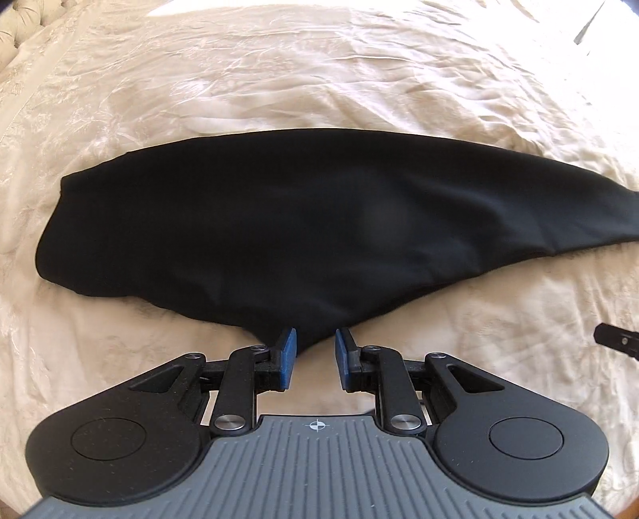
> Please compute the straight-line distance between pixel (173,88) and pixel (533,129).
A: 48 centimeters
B: 23 centimeters
C: 11 centimeters
A
> If I'm looking through this camera, how far away is pixel (332,74)?
A: 43 centimeters
B: 60 centimeters
C: 22 centimeters
D: 30 centimeters
D
> Based on this photo, what's the distance between pixel (294,34) and pixel (77,250)?
A: 83 centimeters
B: 41 centimeters
B
> In three-dimensional space, how far apart are pixel (332,74) and pixel (417,355)?
A: 22 centimeters
B: 32 centimeters
B
> Say whether pixel (533,129) is located less than 20 centimeters from the camera that shot this.
A: No
B: Yes
A
